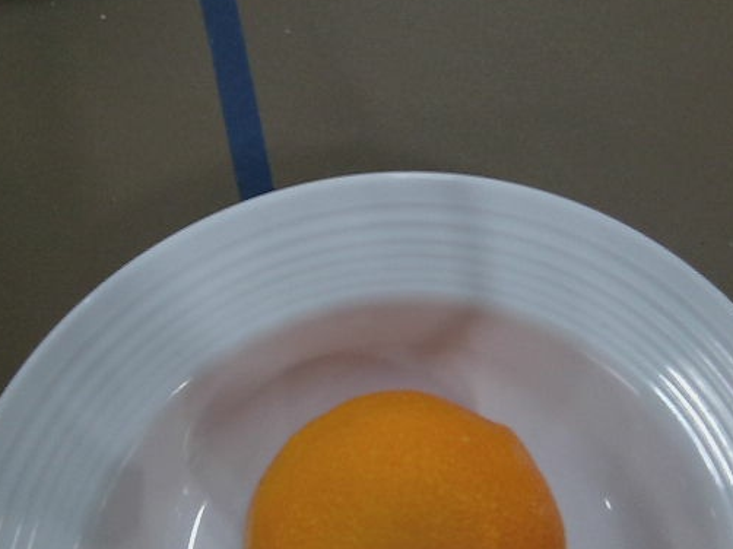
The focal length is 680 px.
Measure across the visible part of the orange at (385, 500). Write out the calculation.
True size ≈ 7.1 cm
Edges: (254, 500), (552, 500)
Apparent size = 552 - 254 = 298 px
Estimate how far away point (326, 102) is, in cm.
19.7
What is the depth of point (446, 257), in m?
0.166
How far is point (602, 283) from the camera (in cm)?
16.7
